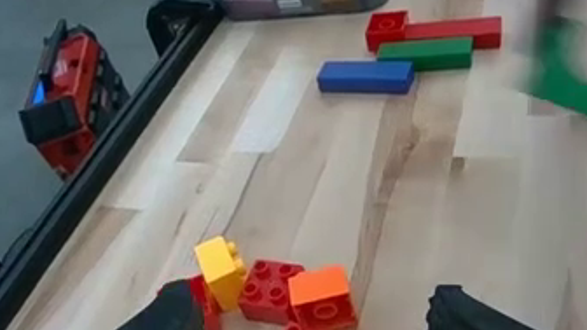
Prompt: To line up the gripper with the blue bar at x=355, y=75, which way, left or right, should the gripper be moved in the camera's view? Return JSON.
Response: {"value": "right"}

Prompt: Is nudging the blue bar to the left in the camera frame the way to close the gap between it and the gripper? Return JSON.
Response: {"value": "yes"}

